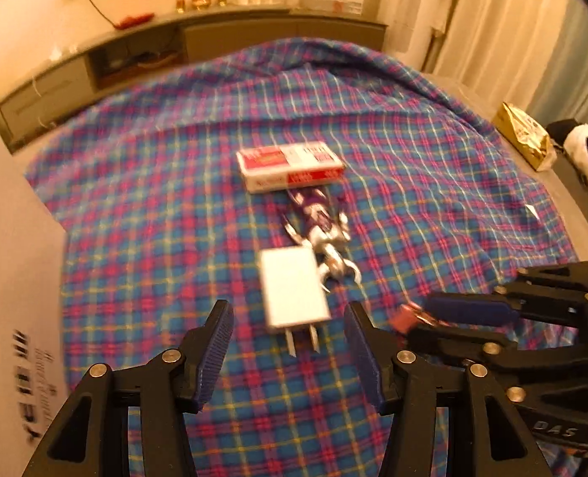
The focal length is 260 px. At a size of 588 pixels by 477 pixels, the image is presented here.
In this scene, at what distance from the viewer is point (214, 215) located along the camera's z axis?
0.173 metres

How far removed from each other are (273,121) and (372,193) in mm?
116

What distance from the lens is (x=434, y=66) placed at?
52.11 inches

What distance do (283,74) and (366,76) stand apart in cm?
11.7

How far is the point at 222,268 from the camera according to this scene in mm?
151

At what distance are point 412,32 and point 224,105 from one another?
161.1cm

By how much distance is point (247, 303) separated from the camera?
0.142 m

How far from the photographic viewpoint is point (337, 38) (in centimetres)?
111.1

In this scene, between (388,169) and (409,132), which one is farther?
(409,132)

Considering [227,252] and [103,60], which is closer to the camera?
[227,252]

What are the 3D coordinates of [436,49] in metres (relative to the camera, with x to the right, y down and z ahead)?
(0.990, -1.290, 1.218)

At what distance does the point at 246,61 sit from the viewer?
27.2cm

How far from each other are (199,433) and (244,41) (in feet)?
4.545

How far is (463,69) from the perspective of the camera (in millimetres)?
1155

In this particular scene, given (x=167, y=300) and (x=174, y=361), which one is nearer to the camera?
(x=174, y=361)

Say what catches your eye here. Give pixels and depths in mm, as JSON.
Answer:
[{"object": "white charger plug", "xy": [292, 295], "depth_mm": 126}]

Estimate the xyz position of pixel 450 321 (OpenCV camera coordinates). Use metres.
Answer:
(0.093, 0.049, 0.128)

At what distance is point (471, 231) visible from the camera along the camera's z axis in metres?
0.184
